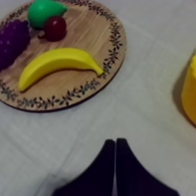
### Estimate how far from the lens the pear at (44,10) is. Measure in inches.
15

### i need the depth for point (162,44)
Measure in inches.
16

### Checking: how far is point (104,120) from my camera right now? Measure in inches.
13

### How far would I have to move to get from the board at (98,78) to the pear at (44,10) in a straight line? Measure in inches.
7

